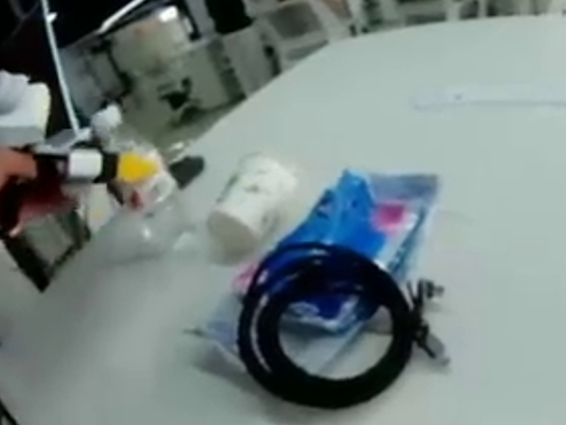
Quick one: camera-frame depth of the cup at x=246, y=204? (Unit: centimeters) 39.1
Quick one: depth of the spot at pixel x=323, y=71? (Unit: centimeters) 92.4
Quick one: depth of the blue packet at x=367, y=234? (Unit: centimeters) 32.0
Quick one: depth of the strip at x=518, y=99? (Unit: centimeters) 47.5
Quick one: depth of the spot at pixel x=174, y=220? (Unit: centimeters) 47.4
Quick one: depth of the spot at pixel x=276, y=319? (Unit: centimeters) 25.9
